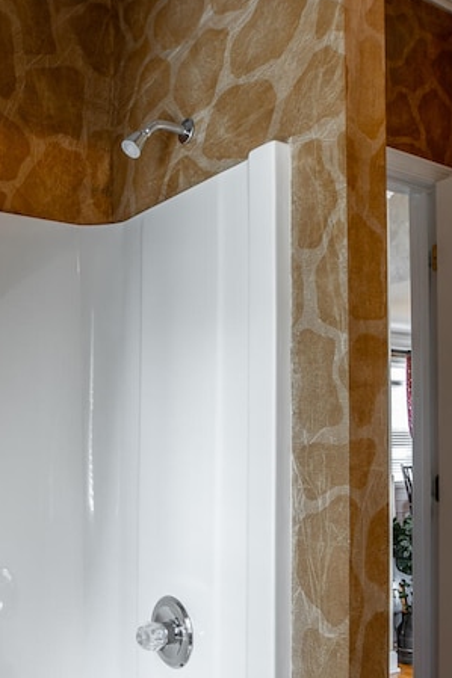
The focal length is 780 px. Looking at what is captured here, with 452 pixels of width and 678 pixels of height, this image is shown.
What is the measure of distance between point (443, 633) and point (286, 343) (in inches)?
53.2

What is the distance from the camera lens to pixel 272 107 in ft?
5.83

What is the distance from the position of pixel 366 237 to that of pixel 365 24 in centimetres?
43

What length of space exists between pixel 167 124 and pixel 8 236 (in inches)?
19.8

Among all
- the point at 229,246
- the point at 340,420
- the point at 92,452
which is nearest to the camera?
the point at 340,420

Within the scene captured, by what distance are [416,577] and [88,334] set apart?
1351mm

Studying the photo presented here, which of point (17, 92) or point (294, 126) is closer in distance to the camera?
point (294, 126)

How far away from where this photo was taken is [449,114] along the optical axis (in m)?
2.69

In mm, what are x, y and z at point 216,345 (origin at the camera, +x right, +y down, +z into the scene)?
(-23, 18, 1787)

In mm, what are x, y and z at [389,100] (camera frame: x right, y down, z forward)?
(471, -691, 2484)

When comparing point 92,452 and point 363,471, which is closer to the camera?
point 363,471

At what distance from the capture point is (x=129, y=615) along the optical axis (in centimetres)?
199

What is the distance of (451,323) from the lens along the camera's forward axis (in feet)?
8.35

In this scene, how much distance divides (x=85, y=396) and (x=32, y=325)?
0.24 metres

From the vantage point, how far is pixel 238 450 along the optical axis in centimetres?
168

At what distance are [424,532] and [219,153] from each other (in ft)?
4.60

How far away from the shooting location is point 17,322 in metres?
2.07

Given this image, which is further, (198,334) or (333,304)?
(198,334)

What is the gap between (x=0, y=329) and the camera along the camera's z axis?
2038 mm

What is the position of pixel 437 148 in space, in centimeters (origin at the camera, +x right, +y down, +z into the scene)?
(66, -59, 265)

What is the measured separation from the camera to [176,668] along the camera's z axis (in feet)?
5.80

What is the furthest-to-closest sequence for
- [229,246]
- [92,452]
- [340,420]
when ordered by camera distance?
[92,452], [229,246], [340,420]

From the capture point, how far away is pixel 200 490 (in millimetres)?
1783
